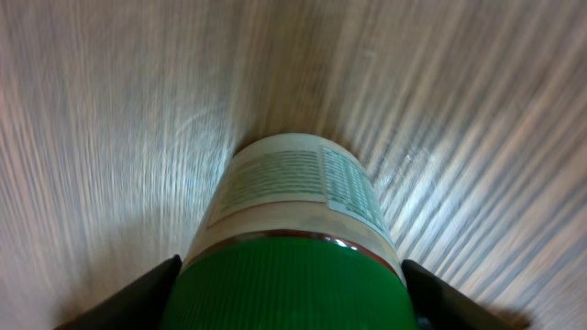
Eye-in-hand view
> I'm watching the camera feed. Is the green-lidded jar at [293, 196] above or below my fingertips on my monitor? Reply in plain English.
The green-lidded jar at [293, 196] appears above the fingertips in the picture.
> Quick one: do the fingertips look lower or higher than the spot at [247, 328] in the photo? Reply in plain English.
In the photo, the fingertips appear higher than the spot at [247, 328].
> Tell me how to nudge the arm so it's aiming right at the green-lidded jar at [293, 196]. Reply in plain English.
Adjust 0 cm right and 3 cm up.
